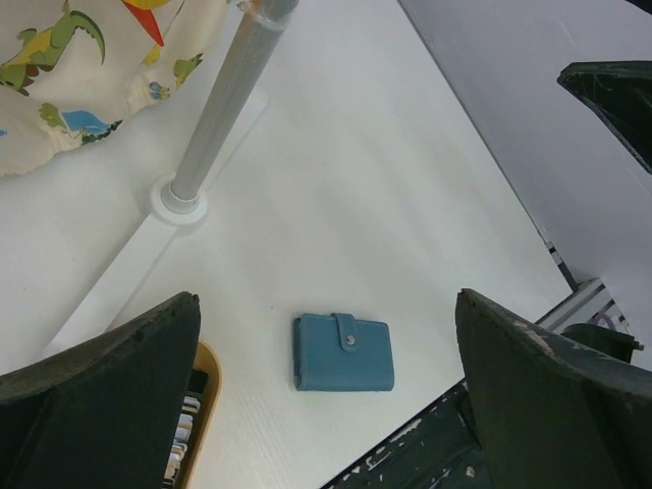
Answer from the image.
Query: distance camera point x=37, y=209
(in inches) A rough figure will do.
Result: The range from the camera to point x=37, y=209 is 15 in.
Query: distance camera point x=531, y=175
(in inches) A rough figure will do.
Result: The range from the camera to point x=531, y=175 is 30 in.
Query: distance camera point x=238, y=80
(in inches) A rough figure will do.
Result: The range from the camera to point x=238, y=80 is 11 in.
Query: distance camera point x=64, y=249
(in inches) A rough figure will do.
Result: The range from the camera to point x=64, y=249 is 15 in.
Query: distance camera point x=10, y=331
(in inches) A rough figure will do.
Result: The range from the camera to point x=10, y=331 is 14 in.
